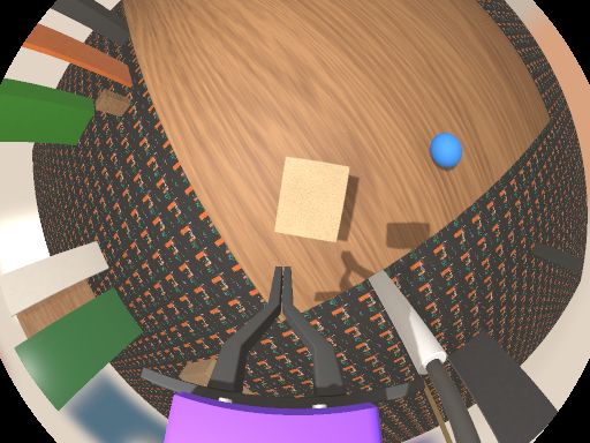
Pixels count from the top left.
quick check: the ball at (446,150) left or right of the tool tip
right

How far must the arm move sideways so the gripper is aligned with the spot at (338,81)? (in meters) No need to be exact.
0.08 meters right

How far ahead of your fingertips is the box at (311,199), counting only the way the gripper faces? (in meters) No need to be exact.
0.13 meters

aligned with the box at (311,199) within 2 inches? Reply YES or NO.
YES

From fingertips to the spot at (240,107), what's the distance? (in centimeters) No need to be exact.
31 centimeters

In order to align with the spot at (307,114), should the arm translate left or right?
right

